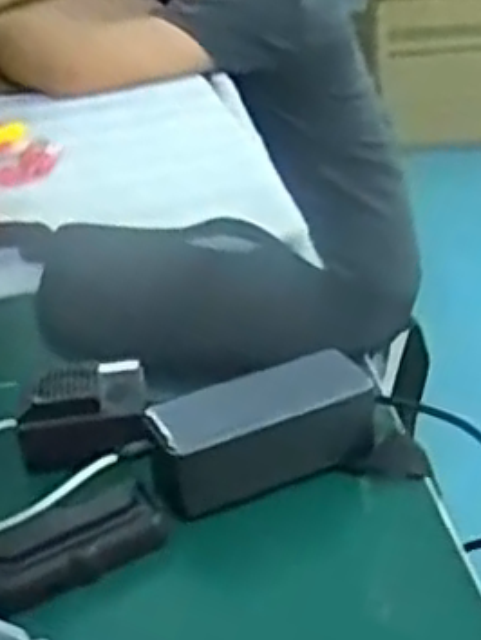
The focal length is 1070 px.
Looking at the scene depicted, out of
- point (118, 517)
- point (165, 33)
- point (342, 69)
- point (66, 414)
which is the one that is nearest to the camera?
point (118, 517)

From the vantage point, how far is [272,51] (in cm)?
145.8

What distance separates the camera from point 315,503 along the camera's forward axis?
607 millimetres

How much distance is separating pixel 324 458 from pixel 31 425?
0.580 ft

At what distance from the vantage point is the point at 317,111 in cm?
158.3

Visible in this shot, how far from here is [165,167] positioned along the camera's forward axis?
1.188 meters

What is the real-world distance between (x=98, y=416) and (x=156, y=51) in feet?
2.861

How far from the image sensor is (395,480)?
0.616 metres

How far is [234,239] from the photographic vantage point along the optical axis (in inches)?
31.64

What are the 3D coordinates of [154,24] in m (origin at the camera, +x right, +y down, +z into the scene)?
(-0.106, -0.365, 1.387)

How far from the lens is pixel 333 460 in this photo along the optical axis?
0.622 metres

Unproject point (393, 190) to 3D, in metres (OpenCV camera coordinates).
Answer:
(0.244, -0.204, 1.722)

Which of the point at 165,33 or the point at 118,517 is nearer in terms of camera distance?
the point at 118,517

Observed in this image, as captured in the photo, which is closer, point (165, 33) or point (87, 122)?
point (87, 122)

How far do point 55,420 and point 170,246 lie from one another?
21.5 centimetres

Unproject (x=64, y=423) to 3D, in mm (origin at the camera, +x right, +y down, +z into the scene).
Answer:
(-106, 63, 646)

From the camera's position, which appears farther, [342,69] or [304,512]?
[342,69]

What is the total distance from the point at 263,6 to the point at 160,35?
0.605 feet

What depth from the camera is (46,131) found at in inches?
49.30

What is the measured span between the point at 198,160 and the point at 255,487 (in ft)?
2.083

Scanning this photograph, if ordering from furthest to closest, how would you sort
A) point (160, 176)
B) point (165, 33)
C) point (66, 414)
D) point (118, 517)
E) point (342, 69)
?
point (342, 69)
point (165, 33)
point (160, 176)
point (66, 414)
point (118, 517)

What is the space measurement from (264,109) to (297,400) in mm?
990

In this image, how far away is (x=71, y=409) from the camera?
0.649 metres
